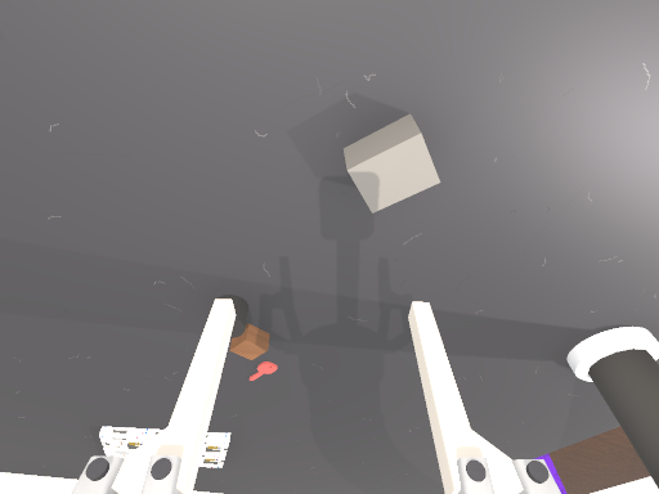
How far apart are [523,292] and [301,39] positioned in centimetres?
29.4

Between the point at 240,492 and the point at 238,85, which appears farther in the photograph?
the point at 240,492

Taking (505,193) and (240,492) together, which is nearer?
(505,193)

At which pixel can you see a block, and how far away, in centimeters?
(390, 164), 20.9 centimeters

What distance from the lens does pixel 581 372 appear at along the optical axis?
0.414 metres

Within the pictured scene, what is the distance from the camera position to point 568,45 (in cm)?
19.6

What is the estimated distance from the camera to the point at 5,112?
0.204 m

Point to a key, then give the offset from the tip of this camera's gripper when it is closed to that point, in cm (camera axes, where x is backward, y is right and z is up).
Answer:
(263,369), offset (-27.4, -7.3, -11.7)

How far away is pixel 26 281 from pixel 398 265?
310 millimetres

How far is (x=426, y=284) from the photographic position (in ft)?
1.067

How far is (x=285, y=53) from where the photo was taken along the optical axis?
191mm

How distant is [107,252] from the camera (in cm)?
27.9

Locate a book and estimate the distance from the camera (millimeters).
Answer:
(137, 436), 491 millimeters

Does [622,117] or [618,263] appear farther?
[618,263]

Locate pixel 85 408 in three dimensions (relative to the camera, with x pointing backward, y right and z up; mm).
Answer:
(-451, -308, -204)

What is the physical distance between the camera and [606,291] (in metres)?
0.346

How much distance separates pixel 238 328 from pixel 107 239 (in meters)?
0.125

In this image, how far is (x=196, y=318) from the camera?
1.116ft

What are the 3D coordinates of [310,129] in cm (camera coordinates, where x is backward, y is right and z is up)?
(-22.0, -1.2, 7.3)
